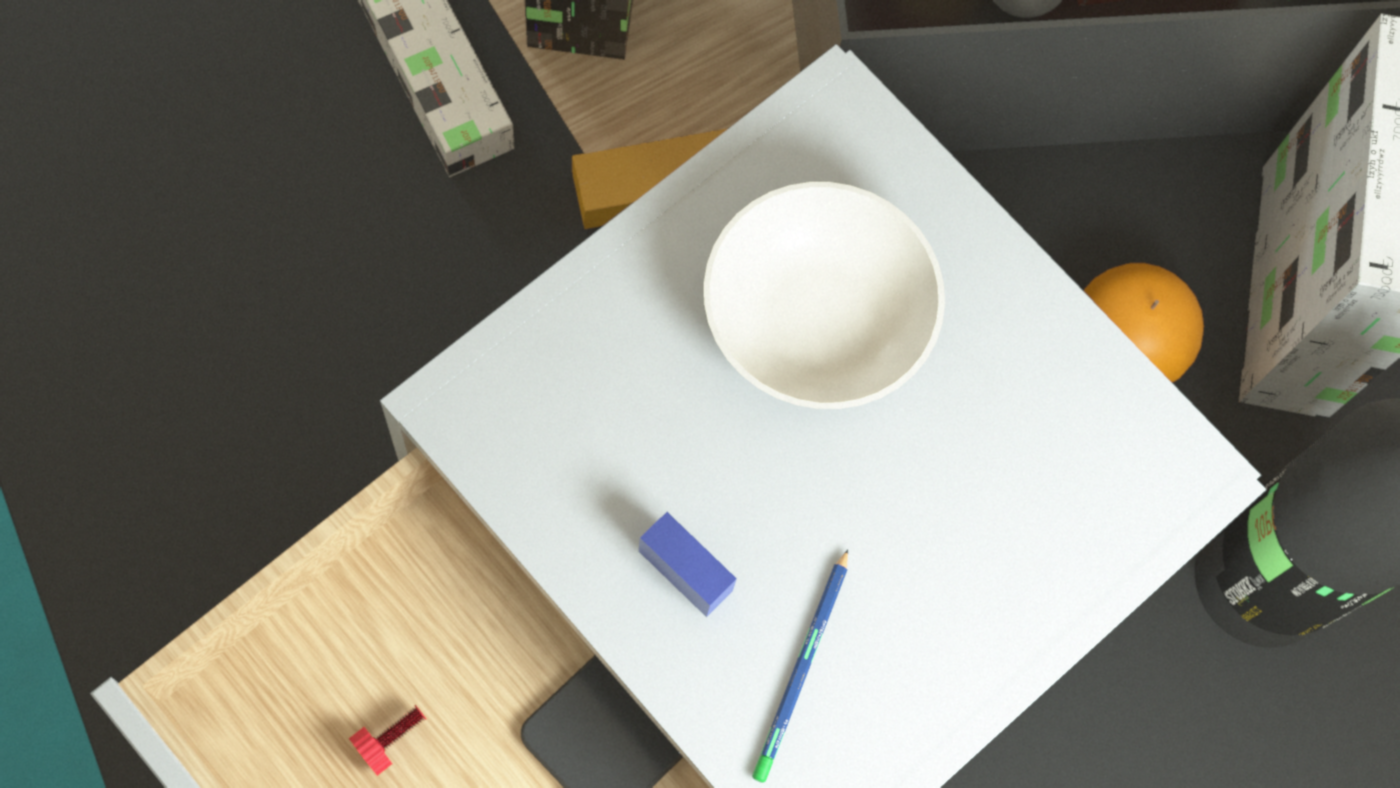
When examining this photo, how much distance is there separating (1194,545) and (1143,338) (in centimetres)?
25.7

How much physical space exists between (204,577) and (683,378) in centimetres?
38.2

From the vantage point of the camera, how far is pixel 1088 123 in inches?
53.03

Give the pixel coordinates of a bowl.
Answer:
(824, 295)

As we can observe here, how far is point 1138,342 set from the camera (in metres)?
1.262

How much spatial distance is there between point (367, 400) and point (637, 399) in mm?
313

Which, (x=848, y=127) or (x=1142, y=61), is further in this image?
(x=1142, y=61)

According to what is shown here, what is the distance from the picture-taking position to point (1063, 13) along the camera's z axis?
1.402m

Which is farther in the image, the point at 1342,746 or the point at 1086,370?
the point at 1342,746

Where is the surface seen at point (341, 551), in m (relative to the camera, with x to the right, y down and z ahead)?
(-0.186, 0.082, 1.072)

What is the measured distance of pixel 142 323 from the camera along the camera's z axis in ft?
4.274

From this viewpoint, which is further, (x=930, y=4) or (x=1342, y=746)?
(x=930, y=4)

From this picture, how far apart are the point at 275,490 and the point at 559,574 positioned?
33.1cm

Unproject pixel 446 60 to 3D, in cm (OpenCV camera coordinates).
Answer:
(-16.2, -21.4, 132.7)

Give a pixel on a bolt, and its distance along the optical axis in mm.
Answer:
(382, 742), 1040 mm

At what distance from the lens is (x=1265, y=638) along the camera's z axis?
4.125 feet

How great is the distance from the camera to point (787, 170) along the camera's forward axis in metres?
1.079

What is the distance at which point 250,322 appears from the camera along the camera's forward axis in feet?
4.287

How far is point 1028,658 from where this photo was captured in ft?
3.305
